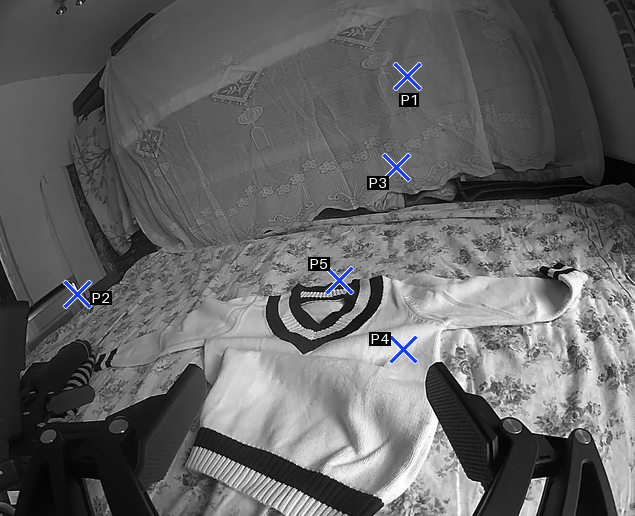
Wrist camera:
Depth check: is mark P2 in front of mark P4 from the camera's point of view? No
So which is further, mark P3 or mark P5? mark P3
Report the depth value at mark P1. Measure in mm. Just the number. 670
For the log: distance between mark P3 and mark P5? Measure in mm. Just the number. 423
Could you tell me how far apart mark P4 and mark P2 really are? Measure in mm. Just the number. 1812
